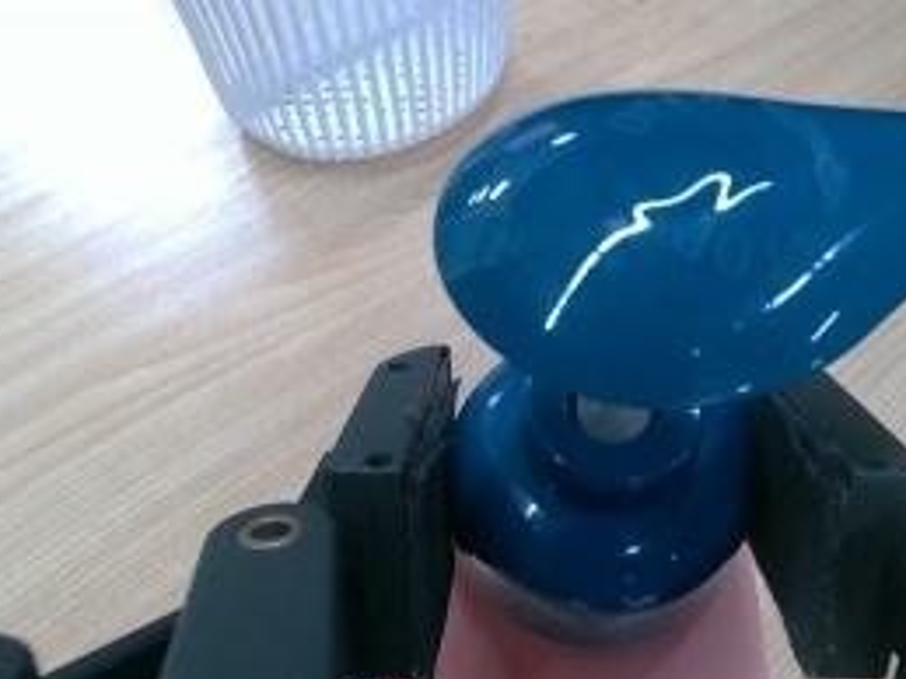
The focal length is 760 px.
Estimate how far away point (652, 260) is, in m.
0.062
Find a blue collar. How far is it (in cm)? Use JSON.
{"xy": [592, 509], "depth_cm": 9.1}
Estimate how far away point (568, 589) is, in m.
0.091
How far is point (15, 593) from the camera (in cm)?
21.8
